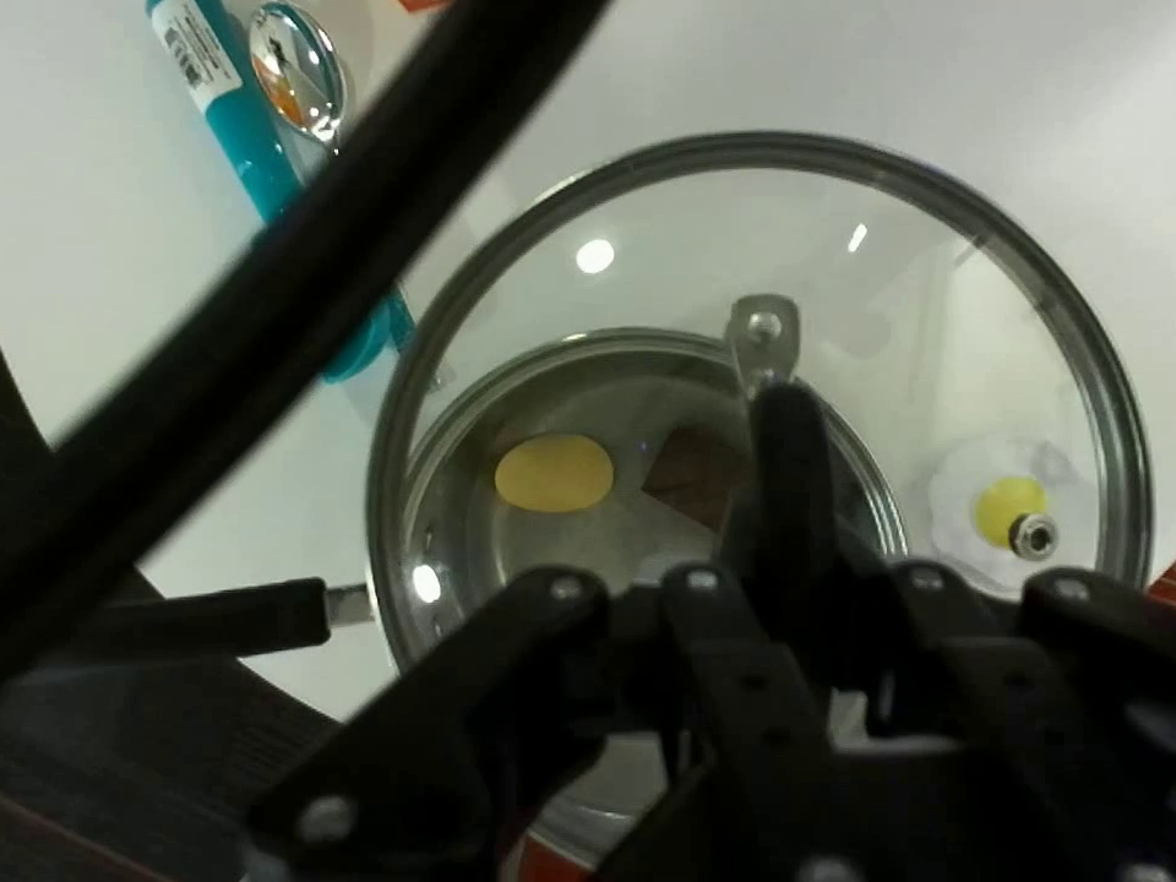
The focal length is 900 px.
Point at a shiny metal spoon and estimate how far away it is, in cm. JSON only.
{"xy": [297, 65], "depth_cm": 37.6}
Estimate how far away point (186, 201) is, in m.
0.405
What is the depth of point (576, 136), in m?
0.383
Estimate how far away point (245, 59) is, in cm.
37.5
